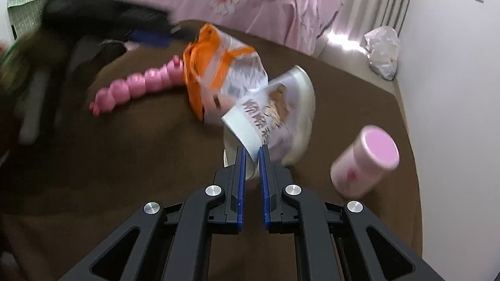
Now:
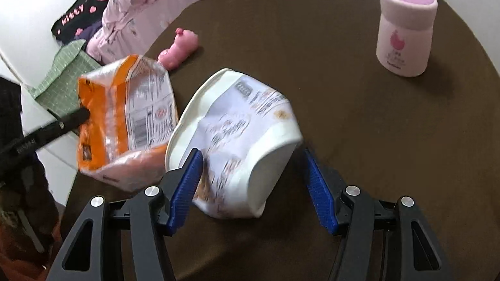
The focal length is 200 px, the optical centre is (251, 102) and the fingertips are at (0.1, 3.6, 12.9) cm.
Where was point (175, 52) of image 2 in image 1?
[163, 78]
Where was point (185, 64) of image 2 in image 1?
[167, 95]
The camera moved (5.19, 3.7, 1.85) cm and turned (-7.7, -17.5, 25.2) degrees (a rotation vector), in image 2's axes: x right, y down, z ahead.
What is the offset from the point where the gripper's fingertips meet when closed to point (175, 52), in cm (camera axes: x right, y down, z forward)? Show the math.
Same point in image 1: (163, 78)
Lens distortion: small
With the camera's turn undone = (163, 78) rotated by (7.7, 17.5, -25.2) degrees = (220, 79)
Disparity in x = 220 − 175 = 45 px
Pixels from centre = 220 − 251 = -31 px
Depth = (focal length × move right − pixels from centre × move ahead) / disparity = (200 × 5.19 − (-31) × 1.85) / 45 = (1038 − (-57.35)) / 45 = 1095.35 / 45 = 24.3 cm
Right of the camera ≈ -10.1 cm
Down from the camera ≈ -6.6 cm
Offset = (right, down, depth) − fingertips = (-10.1, -6.6, 24.3) − (0.1, 3.6, 12.9) = (-10.2, -10.2, 11.4) cm
Between the fingers? no
